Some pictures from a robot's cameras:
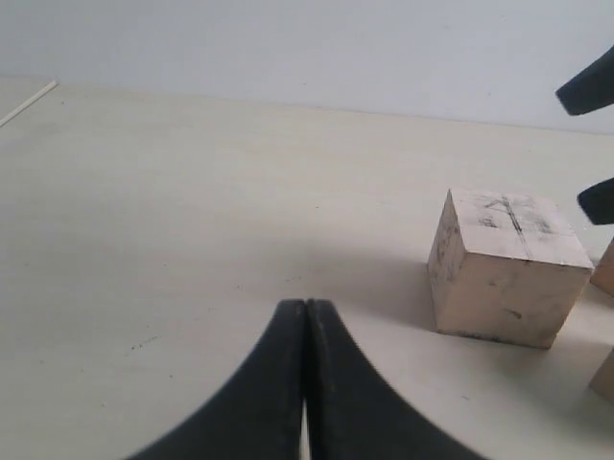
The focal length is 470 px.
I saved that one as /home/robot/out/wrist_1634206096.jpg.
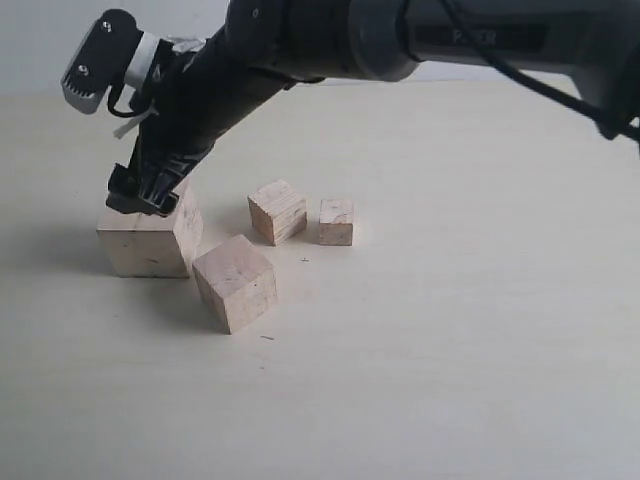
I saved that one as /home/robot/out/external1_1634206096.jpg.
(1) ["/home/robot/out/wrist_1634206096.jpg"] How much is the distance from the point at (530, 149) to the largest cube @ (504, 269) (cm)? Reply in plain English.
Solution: Approximately 36.0 centimeters.
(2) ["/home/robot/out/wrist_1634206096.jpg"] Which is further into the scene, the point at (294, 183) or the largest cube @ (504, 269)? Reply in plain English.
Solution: I'd go with the point at (294, 183).
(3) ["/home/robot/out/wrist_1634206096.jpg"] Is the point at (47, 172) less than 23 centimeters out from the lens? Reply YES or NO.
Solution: NO.
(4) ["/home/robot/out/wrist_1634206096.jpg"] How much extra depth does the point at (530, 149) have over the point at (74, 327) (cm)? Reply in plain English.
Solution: by 27.3 centimeters
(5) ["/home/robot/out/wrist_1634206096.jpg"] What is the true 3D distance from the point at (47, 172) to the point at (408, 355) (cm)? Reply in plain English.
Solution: 39.4 centimeters or so.
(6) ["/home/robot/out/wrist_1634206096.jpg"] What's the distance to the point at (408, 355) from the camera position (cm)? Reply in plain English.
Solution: That's 32.0 centimeters.
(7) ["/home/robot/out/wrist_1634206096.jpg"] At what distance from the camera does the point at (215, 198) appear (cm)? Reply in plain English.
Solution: 46.5 centimeters, roughly.
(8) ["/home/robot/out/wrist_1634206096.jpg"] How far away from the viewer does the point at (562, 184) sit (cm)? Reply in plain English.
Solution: Around 53.3 centimeters.
